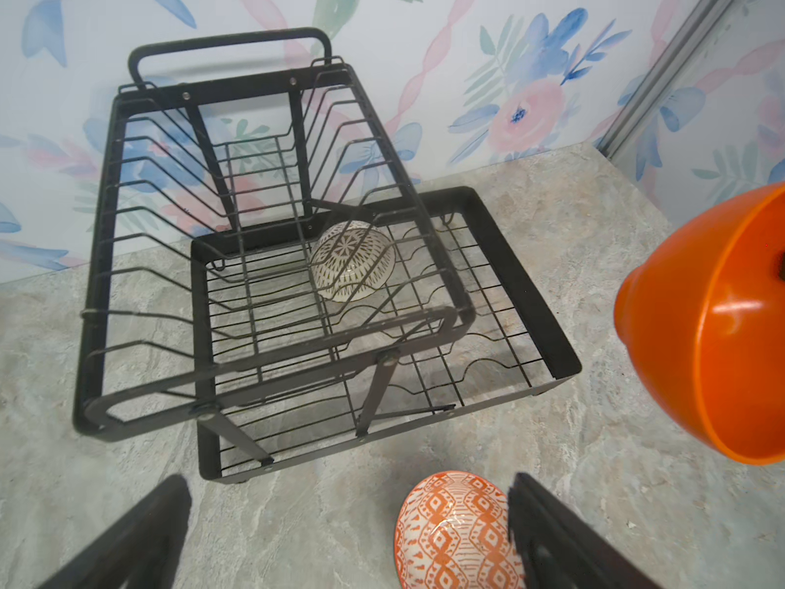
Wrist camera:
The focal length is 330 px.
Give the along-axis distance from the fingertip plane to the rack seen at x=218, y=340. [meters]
Something like 0.30 m.

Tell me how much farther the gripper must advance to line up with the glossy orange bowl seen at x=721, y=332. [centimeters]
Something like 8 cm.

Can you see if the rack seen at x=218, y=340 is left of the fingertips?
Yes

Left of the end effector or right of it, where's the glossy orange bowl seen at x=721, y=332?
Right, as far as I can tell.

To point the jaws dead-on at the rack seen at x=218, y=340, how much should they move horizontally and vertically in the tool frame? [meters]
It's 0.17 m left and 0.15 m down in the gripper's frame.

